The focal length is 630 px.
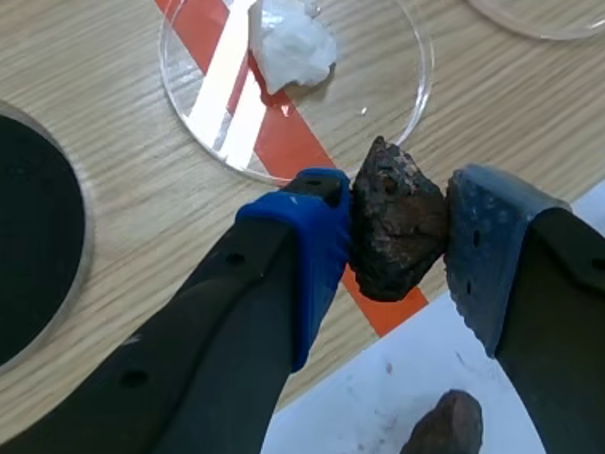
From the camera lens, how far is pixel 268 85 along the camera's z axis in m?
0.211

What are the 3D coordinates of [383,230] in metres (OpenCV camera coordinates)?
(0.017, 0.001, 0.130)

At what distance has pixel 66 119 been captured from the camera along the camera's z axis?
0.685ft

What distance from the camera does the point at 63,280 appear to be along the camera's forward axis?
195mm

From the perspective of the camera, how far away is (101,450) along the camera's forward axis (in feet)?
0.220

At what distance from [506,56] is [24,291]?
185mm

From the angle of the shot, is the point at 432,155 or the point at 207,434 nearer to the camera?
the point at 207,434

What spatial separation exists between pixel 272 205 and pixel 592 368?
6.0 cm

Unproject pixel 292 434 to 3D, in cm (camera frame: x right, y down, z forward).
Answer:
(-0.3, 6.3, 19.5)

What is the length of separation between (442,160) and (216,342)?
6.04 inches

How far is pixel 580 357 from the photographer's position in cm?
9.5

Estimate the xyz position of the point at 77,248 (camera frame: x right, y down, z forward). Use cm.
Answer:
(-6.9, 0.6, 19.7)

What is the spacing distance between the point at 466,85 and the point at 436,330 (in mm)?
91

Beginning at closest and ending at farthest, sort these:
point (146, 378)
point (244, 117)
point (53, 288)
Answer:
point (146, 378) → point (53, 288) → point (244, 117)

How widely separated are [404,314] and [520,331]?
3.67 inches

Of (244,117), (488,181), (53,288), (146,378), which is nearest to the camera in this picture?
(146,378)

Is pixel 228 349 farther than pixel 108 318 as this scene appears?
No

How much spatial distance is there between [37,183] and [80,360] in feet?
0.186

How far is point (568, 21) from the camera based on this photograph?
9.40 inches

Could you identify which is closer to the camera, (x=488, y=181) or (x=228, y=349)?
(x=228, y=349)

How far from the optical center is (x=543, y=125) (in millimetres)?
228

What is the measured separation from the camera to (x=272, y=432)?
0.637 feet

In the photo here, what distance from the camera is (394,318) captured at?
0.675 ft
